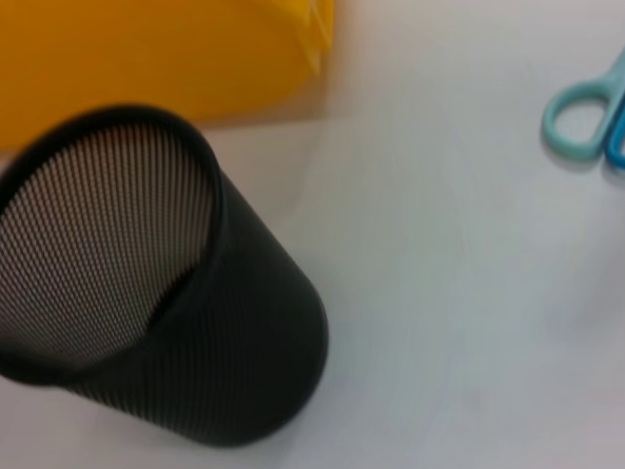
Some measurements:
Q: How far away does the point at [182, 55] sit from the point where this was shot?
A: Approximately 27.5 centimeters.
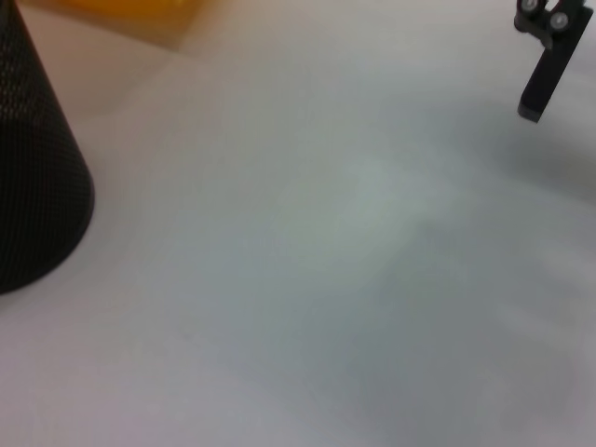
Q: How far away does the point at [262, 101] sit from the point where this was shot?
A: Approximately 27.0 centimeters.
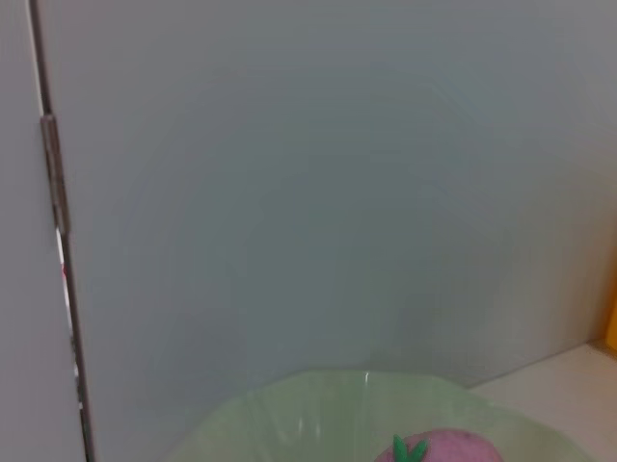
Q: How far away does the point at [140, 37] sit from the point where this was shot?
A: Approximately 21.0 centimeters.
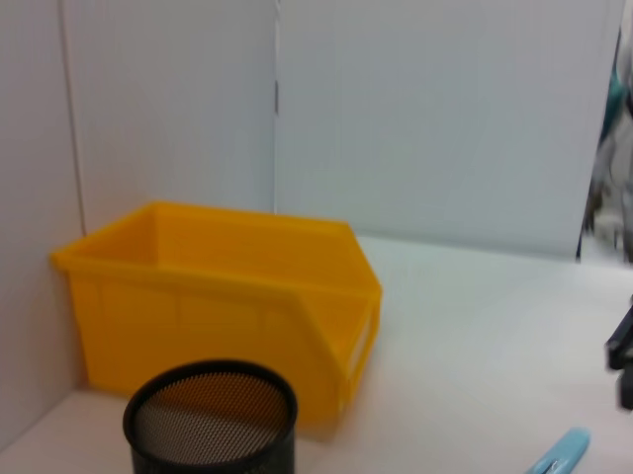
Q: How far away does the point at [209, 169] sit from the point where this was shot?
A: Approximately 65.2 centimeters.
